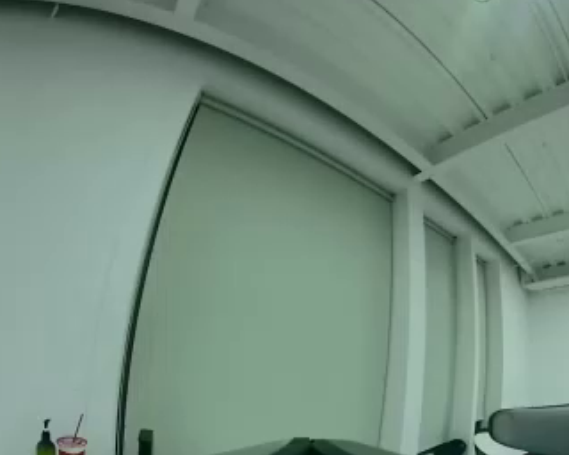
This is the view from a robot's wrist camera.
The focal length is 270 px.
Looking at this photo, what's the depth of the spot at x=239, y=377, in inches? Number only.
41.1
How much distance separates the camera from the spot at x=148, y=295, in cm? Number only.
101.9
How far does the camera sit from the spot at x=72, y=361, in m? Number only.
0.675
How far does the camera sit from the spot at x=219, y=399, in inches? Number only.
38.1
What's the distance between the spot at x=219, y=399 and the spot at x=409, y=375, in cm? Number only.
112.1
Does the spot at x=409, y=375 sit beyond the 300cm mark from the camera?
no
